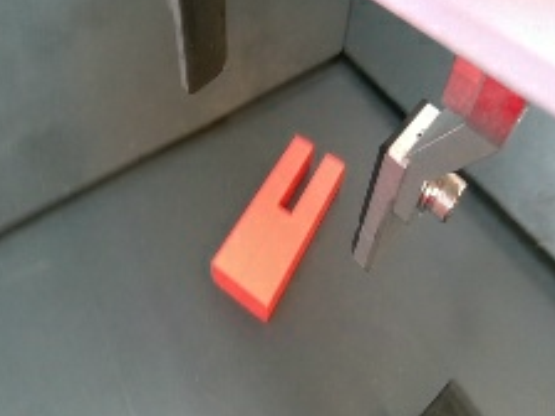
Q: Does the block at pixel column 263, row 251 measure wider than 3 in across?
A: No.
Q: Distance of the block at pixel column 263, row 251 from the lens, in inches? Tell me briefly.
A: Maybe 9.2 in.
Q: how long the block at pixel column 263, row 251 in real life
(Unit: inches) Tell me briefly.
A: About 4.0 in, I think.
